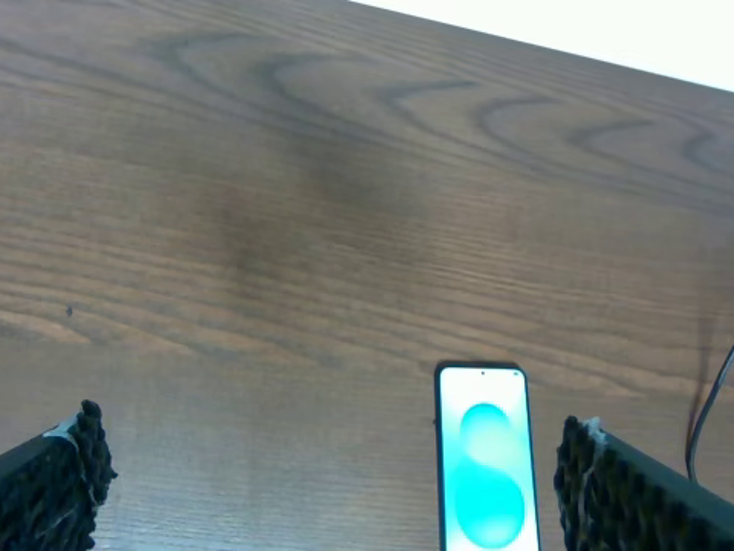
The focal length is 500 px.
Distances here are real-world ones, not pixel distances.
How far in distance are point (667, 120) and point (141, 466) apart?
1.966 feet

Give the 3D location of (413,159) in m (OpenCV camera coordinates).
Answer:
(0.041, -0.103, 0.447)

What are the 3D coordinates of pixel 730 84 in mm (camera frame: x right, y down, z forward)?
(410, -216, 582)

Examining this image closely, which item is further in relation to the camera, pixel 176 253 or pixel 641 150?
pixel 641 150

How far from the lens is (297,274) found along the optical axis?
0.388 meters

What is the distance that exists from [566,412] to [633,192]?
0.236m

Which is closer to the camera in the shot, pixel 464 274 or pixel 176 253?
pixel 176 253

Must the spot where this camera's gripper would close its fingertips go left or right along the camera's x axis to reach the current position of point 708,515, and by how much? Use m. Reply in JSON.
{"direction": "right", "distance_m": 0.051}

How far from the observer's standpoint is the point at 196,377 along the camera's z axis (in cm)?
34.6

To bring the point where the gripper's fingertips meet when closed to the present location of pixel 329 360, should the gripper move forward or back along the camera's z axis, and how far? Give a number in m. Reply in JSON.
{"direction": "forward", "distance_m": 0.280}

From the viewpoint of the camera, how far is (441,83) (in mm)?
480

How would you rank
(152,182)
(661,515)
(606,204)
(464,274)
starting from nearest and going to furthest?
(661,515) → (152,182) → (464,274) → (606,204)

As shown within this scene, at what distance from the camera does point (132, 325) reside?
13.57 inches

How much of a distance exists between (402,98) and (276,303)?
22.9 cm

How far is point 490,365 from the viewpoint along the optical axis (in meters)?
0.409

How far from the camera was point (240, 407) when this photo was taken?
34.9cm

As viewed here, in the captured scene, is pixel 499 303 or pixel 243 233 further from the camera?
pixel 499 303

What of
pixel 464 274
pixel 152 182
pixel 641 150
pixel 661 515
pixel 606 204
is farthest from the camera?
pixel 641 150

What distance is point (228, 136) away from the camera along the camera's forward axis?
1.332 feet

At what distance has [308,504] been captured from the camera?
1.124 feet

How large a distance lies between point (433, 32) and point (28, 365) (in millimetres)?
456

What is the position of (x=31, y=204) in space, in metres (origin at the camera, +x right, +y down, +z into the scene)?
(-0.247, -0.052, 0.349)

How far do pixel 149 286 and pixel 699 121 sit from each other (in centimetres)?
58.7

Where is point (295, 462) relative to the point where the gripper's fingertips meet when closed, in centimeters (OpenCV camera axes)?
(-4.4, 9.9, 25.3)

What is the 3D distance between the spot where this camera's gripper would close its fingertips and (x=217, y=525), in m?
0.280

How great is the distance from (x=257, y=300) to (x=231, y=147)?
0.131 meters

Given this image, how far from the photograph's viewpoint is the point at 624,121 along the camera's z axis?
0.530 m
